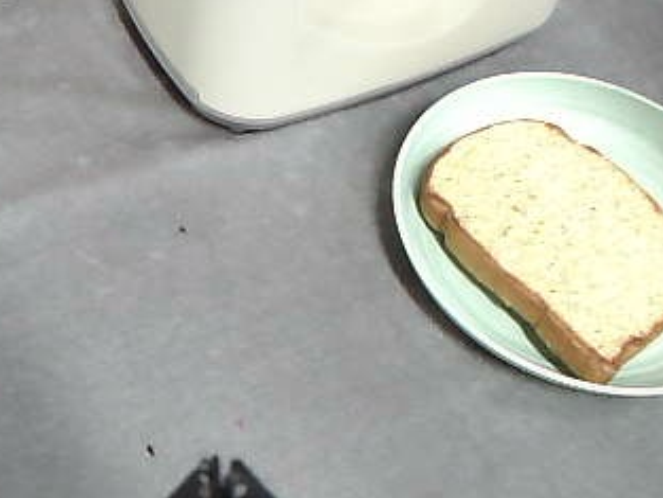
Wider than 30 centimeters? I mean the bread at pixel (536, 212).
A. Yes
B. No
B. No
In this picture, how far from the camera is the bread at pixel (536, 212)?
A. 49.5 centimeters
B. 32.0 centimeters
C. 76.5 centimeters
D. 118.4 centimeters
A. 49.5 centimeters
